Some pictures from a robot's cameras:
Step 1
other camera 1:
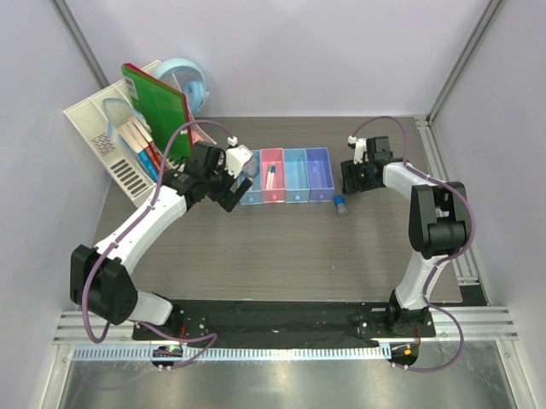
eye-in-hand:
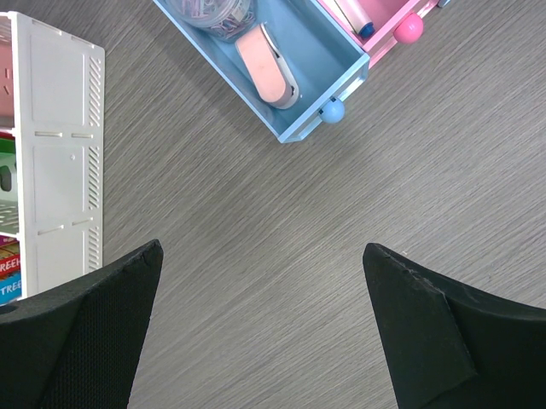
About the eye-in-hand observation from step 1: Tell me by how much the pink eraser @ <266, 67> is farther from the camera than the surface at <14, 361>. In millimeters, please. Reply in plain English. Subtracting the depth of the surface at <14, 361> from that of the pink eraser @ <266, 67> gives 185 mm.
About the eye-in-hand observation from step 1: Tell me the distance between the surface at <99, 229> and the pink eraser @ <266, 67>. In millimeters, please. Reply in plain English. A string stretched from the surface at <99, 229> to the pink eraser @ <266, 67> would measure 234 mm.
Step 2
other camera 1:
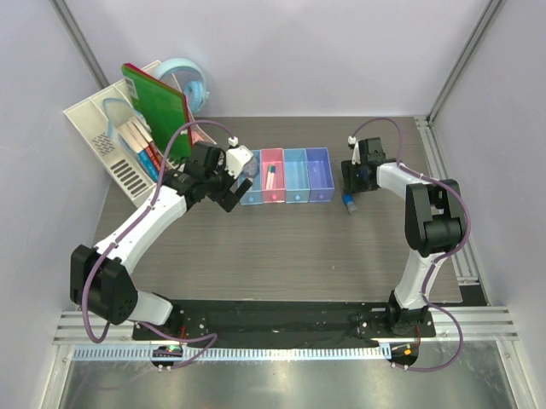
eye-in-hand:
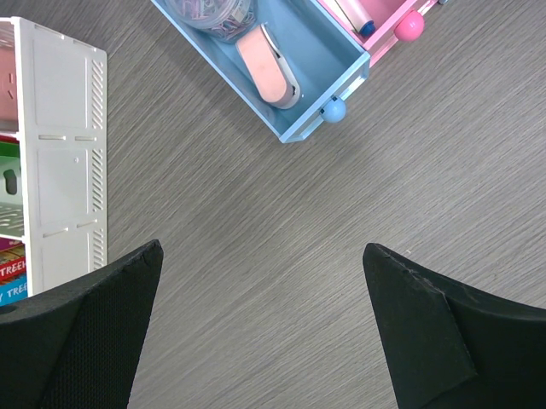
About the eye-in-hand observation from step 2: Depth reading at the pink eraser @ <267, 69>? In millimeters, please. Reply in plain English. The camera sees the pink eraser @ <267, 69> at a depth of 246 mm.
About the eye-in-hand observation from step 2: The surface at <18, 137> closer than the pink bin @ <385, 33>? No.
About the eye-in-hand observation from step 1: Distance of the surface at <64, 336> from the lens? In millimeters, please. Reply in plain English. From the lens, the surface at <64, 336> is about 76 mm away.
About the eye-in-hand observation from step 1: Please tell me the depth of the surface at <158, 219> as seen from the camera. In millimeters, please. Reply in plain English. The distance between the camera and the surface at <158, 219> comes out to 331 mm.
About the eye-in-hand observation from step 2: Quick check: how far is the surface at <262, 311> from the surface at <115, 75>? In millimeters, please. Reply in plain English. Between the surface at <262, 311> and the surface at <115, 75>, the distance is 268 mm.
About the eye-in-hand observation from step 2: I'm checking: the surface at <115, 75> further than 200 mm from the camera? Yes.
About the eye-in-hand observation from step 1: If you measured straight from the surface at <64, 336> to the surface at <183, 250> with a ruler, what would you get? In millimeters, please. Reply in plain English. A string stretched from the surface at <64, 336> to the surface at <183, 250> would measure 260 mm.
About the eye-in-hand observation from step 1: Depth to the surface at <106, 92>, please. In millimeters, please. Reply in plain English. The surface at <106, 92> appears at a camera distance of 320 mm.
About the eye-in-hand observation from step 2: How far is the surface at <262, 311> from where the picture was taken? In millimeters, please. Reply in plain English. The z-distance from the camera to the surface at <262, 311> is 326 mm.
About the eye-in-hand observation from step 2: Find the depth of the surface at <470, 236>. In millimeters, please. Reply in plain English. Looking through the camera, the surface at <470, 236> is about 274 mm away.
